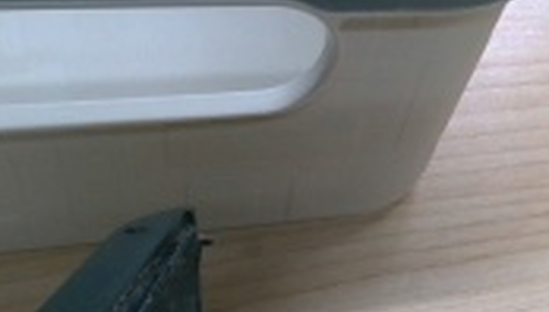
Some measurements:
What's the camera depth reading for the spot at pixel (175, 92) in metres? Roughly is fine. Digits only.
Answer: 0.21
Estimate depth: the bin at (74, 39). Measure in metres. Roughly is fine. Digits only.
Answer: 0.23
What is the distance between the camera and the spot at pixel (74, 168) in metres? Roughly is fine. Digits only.
Answer: 0.15
Tell me how far into the scene the spot at pixel (389, 99) sits, measured from the camera. Measure in metres. Roughly is fine. Digits only.
Answer: 0.15
What is the direct line distance between the spot at pixel (389, 99) and the bin at (74, 39) in metres? Roughly is fine. Digits only.
Answer: 0.12
Find the real distance, not the image one, between the spot at pixel (380, 310) and the spot at pixel (74, 168). Measure in metres. Roughly is fine. Digits only.
Answer: 0.08
From this vantage point, how far off is the spot at pixel (484, 77) in metres? Roughly is fine. Digits only.
Answer: 0.23
How far into the scene is the spot at pixel (528, 247), counting from the camera in metres? Roughly is fine. Digits only.
Answer: 0.18
